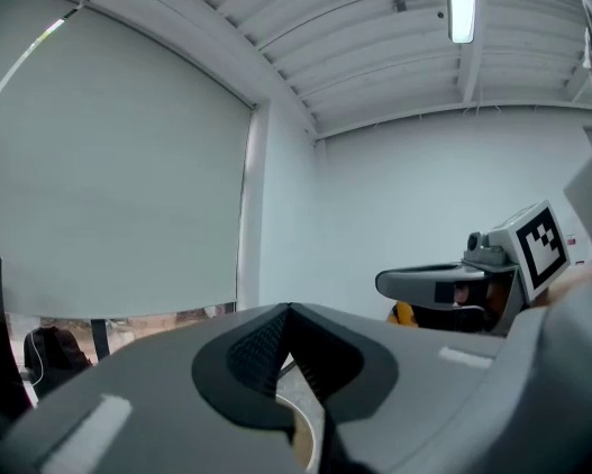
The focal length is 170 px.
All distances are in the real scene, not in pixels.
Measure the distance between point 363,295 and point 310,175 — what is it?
1542 millimetres

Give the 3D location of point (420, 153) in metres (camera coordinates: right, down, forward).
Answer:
(1.469, -0.949, 1.594)

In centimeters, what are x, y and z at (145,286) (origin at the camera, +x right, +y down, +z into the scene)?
(-80.1, 28.6, 72.2)

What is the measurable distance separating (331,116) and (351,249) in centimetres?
179.8

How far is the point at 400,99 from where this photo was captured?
59.91 inches

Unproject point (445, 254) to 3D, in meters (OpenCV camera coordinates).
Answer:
(1.538, 0.209, 1.442)

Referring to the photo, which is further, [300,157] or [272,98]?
[300,157]

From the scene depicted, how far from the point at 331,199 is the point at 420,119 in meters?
1.577

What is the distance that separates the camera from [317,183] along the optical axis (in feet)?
6.992

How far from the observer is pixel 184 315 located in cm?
112.5

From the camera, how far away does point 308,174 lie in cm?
193.3

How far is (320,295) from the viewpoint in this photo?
206.0cm

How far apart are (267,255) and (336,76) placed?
1.970 m

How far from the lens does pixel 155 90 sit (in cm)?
65.5

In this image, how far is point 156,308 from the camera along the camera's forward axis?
763 millimetres

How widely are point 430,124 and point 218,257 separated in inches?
106.94

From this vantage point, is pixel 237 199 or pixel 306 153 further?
pixel 306 153

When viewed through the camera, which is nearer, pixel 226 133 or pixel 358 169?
pixel 226 133

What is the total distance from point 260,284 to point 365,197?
1532mm

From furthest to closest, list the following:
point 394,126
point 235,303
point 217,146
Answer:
point 394,126
point 235,303
point 217,146

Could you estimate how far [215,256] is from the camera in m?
1.126

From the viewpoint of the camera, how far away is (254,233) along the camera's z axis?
125.3 centimetres

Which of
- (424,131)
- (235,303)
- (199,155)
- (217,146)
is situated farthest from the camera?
(424,131)
